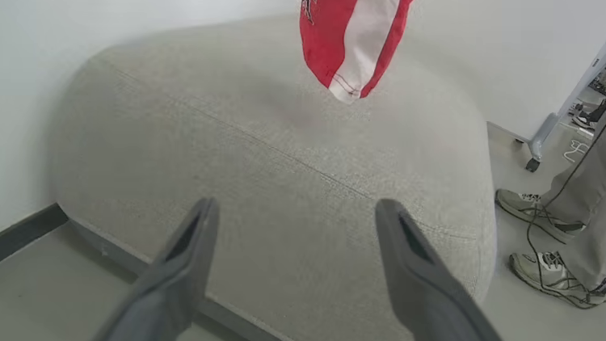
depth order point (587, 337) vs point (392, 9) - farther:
Point (587, 337)
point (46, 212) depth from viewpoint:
58.2 cm
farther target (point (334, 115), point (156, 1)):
Point (156, 1)
